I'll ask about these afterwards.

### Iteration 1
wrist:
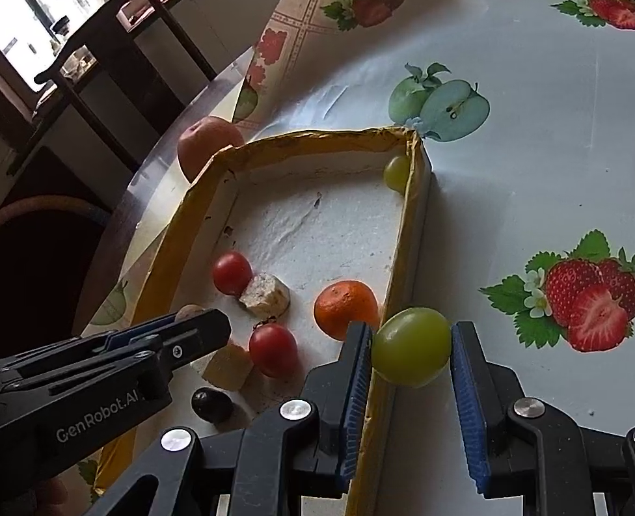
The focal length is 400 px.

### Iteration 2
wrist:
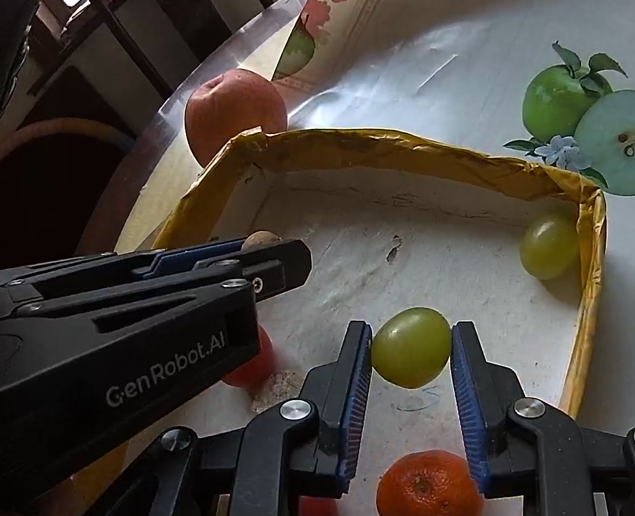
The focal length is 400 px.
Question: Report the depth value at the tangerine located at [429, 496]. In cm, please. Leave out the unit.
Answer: 10.5

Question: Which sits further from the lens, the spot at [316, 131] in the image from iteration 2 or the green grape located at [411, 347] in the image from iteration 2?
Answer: spot at [316, 131] in the image from iteration 2

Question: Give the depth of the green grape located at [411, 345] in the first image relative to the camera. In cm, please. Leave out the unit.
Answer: 10.9

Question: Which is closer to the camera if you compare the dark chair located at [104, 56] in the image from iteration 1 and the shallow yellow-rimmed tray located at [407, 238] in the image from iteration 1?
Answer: shallow yellow-rimmed tray

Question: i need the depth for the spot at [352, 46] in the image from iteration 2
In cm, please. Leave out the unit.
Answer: 26.0

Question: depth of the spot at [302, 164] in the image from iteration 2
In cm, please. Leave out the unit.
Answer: 20.0

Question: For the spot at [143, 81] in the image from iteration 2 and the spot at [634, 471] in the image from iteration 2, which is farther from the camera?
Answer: spot at [143, 81] in the image from iteration 2

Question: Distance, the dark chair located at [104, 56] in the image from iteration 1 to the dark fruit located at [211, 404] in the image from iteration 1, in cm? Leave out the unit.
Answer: 109.9

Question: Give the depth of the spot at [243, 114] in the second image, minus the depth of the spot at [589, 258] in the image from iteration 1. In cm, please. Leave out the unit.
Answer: 4.2

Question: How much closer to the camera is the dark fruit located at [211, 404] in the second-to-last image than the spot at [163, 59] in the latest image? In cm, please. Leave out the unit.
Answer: 70.1

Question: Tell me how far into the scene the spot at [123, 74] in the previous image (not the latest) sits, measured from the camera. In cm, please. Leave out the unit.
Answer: 98.3

